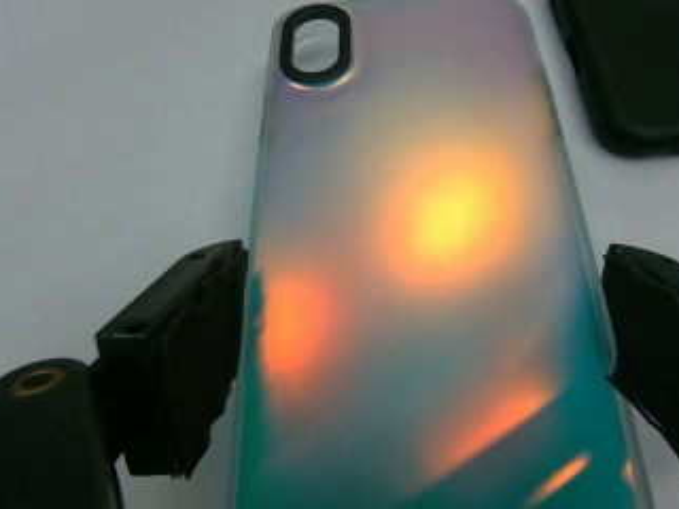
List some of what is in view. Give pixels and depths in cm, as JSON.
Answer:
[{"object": "case", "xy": [429, 264], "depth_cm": 8.5}]

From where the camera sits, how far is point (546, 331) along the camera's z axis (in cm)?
7.8

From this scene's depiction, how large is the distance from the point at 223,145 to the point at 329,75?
0.186 feet

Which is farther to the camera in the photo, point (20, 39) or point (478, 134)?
point (20, 39)

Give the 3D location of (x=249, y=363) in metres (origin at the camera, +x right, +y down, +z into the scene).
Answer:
(-0.016, 0.019, 0.084)

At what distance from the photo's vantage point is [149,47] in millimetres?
172

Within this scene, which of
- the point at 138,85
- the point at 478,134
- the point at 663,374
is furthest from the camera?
the point at 138,85

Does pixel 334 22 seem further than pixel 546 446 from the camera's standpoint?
Yes

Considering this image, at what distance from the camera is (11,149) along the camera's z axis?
16.2 cm

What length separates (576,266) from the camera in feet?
0.271

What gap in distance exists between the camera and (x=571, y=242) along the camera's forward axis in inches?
3.34

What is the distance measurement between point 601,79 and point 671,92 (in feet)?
0.065

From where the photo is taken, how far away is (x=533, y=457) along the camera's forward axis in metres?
0.076

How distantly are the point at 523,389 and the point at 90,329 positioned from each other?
0.376ft

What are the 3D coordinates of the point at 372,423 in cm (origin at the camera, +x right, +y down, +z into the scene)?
(0.5, 2.8, 7.5)

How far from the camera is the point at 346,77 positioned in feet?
0.350

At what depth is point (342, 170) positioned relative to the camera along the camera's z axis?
0.315ft

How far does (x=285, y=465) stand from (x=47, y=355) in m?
0.091
